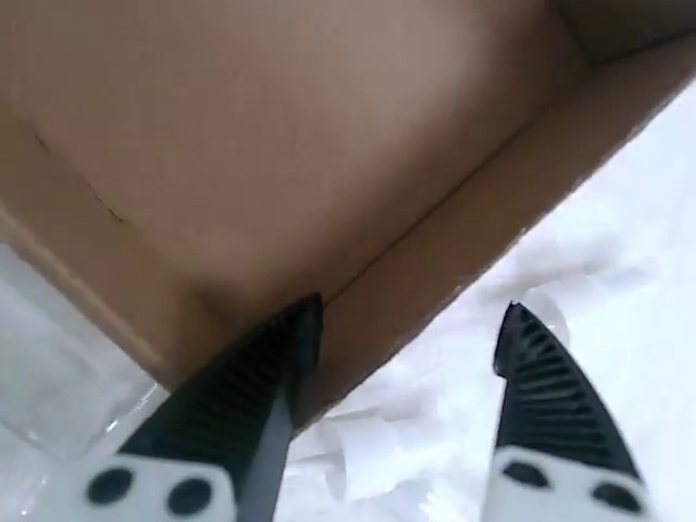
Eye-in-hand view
Prompt: How far is the box floor at [250, 132] from me, looking through this camera? Measure in centimetres. Answer in JSON.
Response: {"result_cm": 15.3}

Prompt: Does the spot at [51, 382] sit beyond the 8 cm mark from the camera? Answer in JSON.
Response: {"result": true}

Prompt: Give me the range from the camera to the box wall at [468, 207]. Measure in centimetres. Answer in JSON.
Response: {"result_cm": 15.1}

Prompt: Between the spot at [360, 482] and the spot at [632, 393], which is nearer the lens? Answer in JSON.
Response: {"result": "spot at [360, 482]"}

Prompt: If you stretched a string from the box floor at [250, 132] straight to the box wall at [468, 207], how long would it be? Measure in centimetres. Answer in JSON.
Response: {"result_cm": 7.1}

